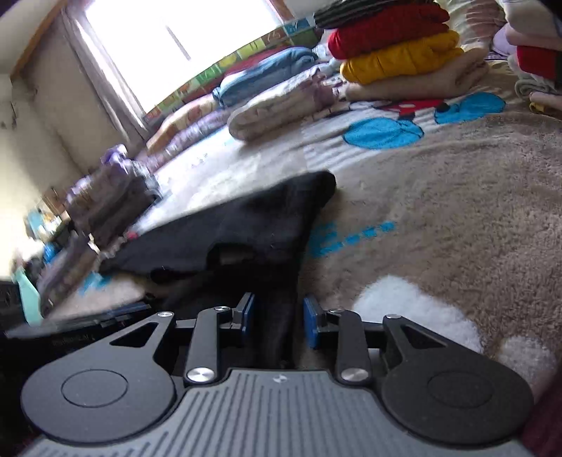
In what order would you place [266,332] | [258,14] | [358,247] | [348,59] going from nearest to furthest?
1. [266,332]
2. [358,247]
3. [348,59]
4. [258,14]

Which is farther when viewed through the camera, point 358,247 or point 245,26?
point 245,26

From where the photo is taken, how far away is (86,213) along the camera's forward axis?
1.818 ft

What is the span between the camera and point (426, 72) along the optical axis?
10.38 inches

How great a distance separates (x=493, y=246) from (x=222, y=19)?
6.573 ft

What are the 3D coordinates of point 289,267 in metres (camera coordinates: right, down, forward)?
(0.006, 0.016, 0.147)

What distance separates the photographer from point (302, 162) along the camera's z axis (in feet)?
1.008

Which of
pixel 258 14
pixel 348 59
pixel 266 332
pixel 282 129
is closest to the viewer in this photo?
pixel 266 332

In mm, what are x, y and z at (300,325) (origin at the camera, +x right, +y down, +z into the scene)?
(12, 44, 129)

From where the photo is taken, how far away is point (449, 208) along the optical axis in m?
0.135

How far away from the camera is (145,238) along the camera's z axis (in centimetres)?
35.0

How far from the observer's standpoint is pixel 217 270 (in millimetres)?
172

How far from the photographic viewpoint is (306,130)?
40.6 cm

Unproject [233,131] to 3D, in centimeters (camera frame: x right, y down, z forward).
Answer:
(-10.0, -23.7, 54.4)

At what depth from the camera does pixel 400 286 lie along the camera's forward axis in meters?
0.122

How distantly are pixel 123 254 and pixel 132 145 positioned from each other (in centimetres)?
170.4

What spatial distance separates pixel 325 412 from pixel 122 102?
6.797 feet

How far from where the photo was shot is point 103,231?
612mm

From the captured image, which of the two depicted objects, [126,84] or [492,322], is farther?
[126,84]

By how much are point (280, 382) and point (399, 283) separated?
0.308 ft

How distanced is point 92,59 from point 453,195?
222.9 centimetres

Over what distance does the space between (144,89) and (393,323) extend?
84.74 inches
